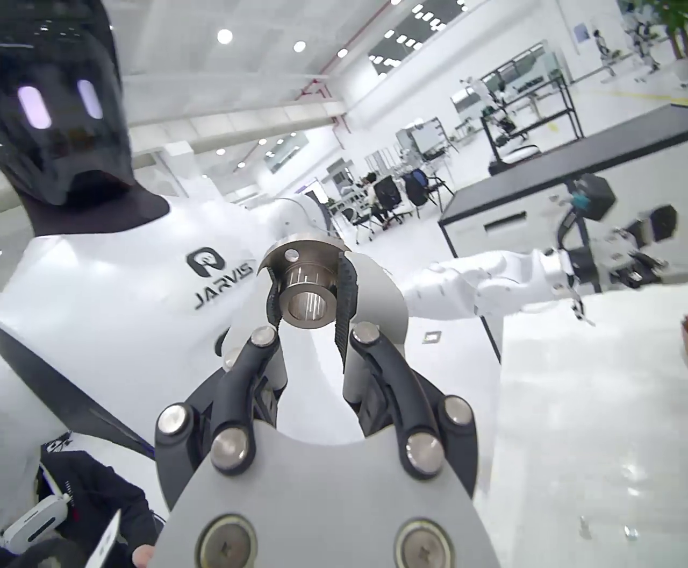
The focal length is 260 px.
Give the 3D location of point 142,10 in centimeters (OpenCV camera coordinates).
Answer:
(-208.8, -296.6, 256.0)

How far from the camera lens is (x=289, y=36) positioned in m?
4.048

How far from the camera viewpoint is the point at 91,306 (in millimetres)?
206

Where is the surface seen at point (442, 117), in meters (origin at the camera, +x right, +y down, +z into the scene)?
(2.007, -2.888, 4.510)

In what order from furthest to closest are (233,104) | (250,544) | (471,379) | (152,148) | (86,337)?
(233,104) > (152,148) > (471,379) > (86,337) > (250,544)

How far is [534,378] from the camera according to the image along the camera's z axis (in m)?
0.467

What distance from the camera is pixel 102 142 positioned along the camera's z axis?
269 millimetres

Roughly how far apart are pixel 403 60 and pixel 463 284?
5832 mm

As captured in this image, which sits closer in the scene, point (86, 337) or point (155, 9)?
point (86, 337)

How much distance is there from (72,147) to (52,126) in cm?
2.4

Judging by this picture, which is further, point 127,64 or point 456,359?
point 127,64

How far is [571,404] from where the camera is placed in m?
0.392

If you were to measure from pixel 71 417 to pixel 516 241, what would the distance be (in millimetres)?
948

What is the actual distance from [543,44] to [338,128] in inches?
153.01

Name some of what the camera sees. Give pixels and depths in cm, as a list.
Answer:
- bushing (305,293): 13.5 cm

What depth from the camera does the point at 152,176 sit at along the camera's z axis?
420.5 cm

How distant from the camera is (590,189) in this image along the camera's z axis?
0.912 ft

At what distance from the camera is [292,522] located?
47mm
